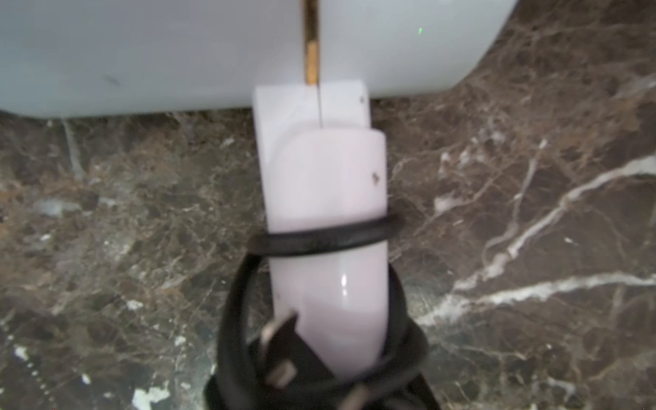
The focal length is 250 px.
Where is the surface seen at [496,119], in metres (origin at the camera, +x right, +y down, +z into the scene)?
(0.069, -0.032, 0.102)

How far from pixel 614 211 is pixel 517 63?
0.236 feet

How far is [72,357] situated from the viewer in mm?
98

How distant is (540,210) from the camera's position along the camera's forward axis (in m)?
0.104

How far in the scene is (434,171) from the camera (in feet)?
0.333

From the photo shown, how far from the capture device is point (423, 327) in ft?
0.337

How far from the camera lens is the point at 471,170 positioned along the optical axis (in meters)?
0.102

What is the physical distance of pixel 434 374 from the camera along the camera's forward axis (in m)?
0.103

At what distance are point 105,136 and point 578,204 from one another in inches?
7.59

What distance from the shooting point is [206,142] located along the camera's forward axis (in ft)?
0.322

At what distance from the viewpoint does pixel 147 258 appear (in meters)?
0.098

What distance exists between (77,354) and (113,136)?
0.083 m

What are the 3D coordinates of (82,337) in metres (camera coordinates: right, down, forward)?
(-0.098, 0.050, 0.098)

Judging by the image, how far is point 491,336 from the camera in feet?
0.342

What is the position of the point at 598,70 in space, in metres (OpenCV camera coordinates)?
(0.111, -0.051, 0.103)

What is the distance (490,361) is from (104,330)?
0.160 m

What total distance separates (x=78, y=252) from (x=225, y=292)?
0.192ft

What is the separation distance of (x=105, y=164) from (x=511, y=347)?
0.180 m
